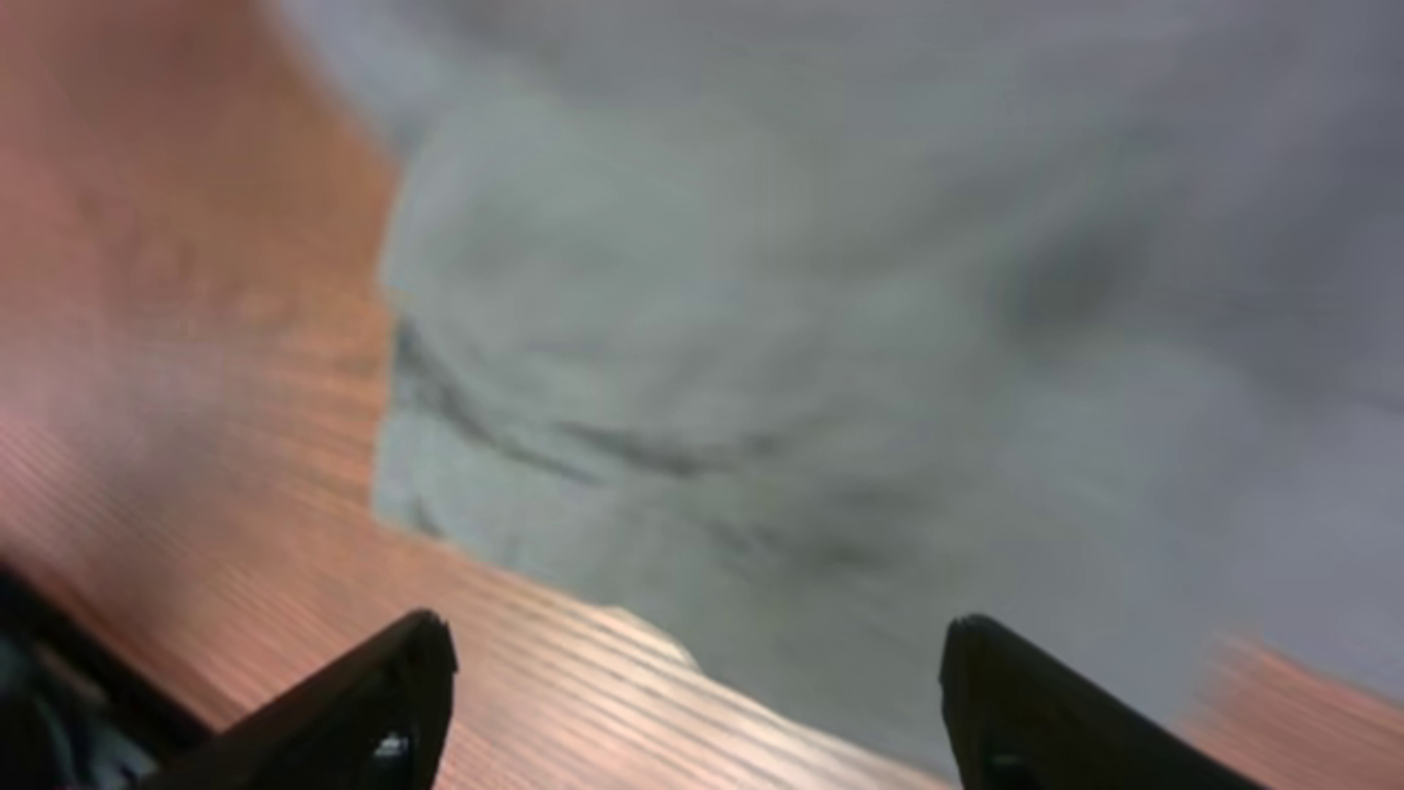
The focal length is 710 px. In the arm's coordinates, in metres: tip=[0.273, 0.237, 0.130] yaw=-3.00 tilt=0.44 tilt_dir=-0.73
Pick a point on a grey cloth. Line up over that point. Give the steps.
Grey cloth: pixel (893, 286)
Where the gripper would land: (824, 462)
Error right in the picture ≈ 0.019 m
Error up in the picture ≈ 0.056 m
Picture right, in the arm's axes = (cos(yaw), sin(yaw)) = (cos(-3.00), sin(-3.00)) = (-0.990, -0.141)
Picture up, in the arm's axes = (-sin(yaw), cos(yaw)) = (0.141, -0.990)
Move = error right · picture right + error up · picture up = 0.019 · (-0.990, -0.141) + 0.056 · (0.141, -0.990) = (-0.011, -0.058) m
New position = tip + move = (0.273, 0.237) + (-0.011, -0.058) = (0.262, 0.179) m
Distance to move = √((-0.011)² + (-0.058)²) = 0.059 m
Lined up before the move (within 0.02 m)? 0.059 ≥ 0.02, so no
